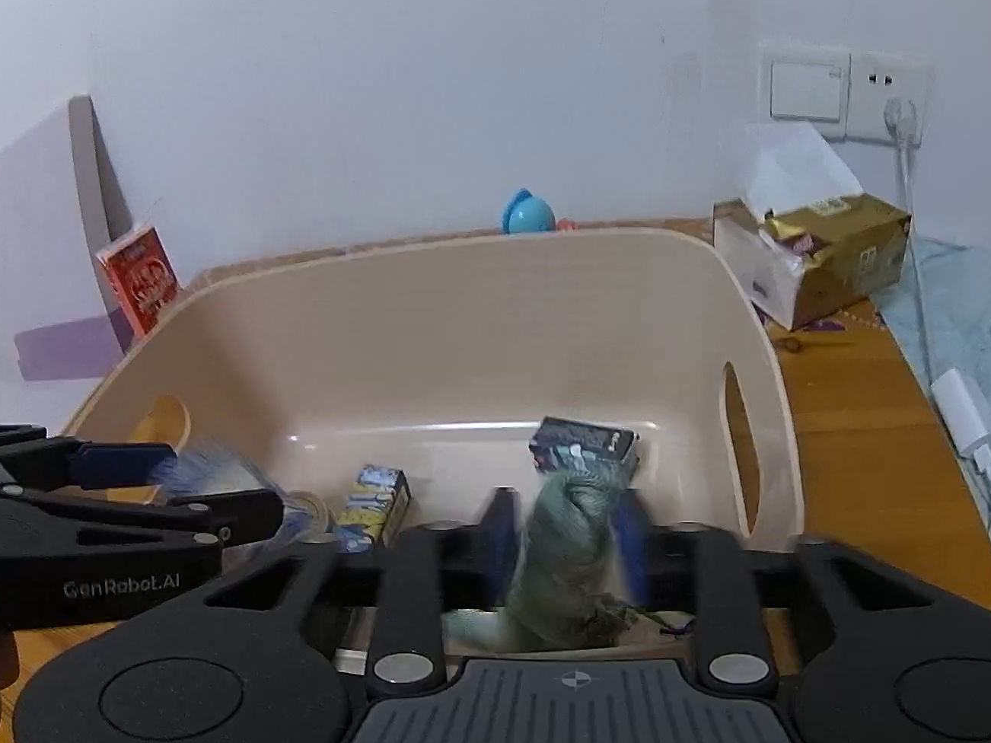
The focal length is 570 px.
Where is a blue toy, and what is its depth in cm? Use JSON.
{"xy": [527, 212], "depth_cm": 44.3}
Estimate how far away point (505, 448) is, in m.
0.316
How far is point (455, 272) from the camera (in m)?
0.276
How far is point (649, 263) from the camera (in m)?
0.264
